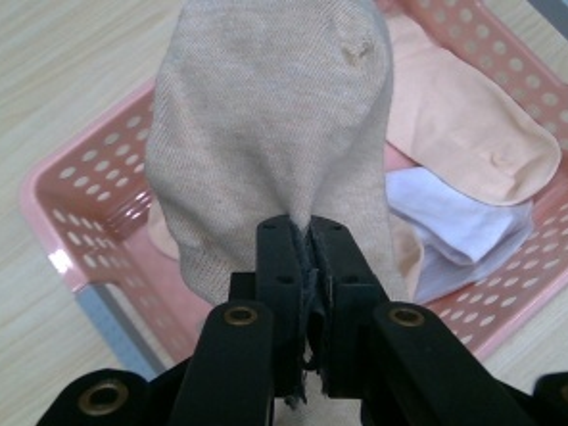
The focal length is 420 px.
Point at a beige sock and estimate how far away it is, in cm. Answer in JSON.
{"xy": [275, 81], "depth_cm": 11.6}
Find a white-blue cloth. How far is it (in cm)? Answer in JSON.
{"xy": [473, 233], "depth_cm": 24.9}
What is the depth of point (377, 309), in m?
0.075
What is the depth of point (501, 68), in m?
0.270
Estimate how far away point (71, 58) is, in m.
0.310
